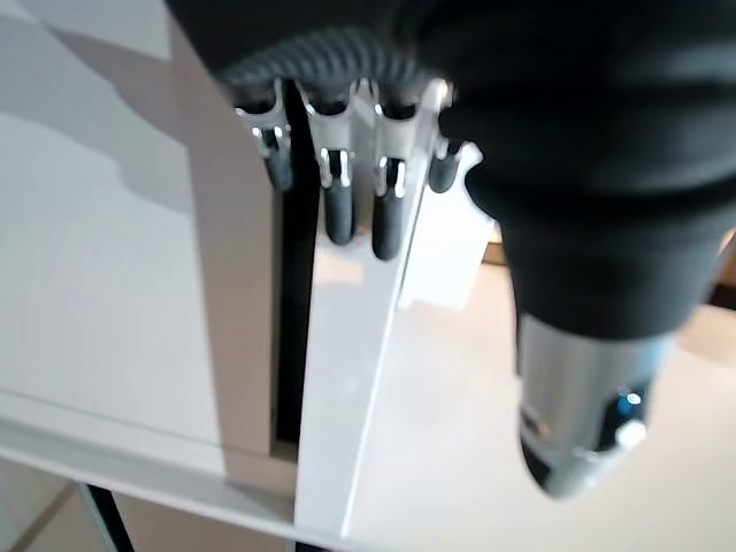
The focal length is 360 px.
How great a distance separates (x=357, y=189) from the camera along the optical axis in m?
0.155

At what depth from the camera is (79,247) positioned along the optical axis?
246 millimetres

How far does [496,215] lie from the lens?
0.065m

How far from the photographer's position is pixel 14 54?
0.620 feet

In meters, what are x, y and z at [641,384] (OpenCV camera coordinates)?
(0.049, 0.016, 0.066)

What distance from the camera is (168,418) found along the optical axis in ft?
1.029

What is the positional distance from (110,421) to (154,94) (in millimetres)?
289

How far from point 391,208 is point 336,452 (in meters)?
0.196

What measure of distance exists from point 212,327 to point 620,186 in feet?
0.856

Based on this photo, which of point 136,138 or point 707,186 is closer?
point 707,186

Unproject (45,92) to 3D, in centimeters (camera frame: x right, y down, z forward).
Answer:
(-18.2, -11.2, 19.7)

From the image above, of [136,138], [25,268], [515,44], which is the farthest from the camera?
[25,268]

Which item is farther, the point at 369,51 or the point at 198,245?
the point at 198,245

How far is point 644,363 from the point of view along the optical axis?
64 millimetres

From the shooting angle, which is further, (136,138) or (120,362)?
(120,362)

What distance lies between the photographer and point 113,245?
0.787 ft

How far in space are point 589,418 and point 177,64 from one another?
224 millimetres

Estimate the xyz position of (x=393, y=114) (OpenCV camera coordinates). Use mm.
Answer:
(6, -58, 114)

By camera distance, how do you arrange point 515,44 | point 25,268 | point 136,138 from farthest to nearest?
point 25,268 → point 136,138 → point 515,44

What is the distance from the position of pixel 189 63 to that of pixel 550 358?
0.207m

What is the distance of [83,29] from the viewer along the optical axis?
178mm

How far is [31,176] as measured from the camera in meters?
0.225

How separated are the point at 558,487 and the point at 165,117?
235 mm
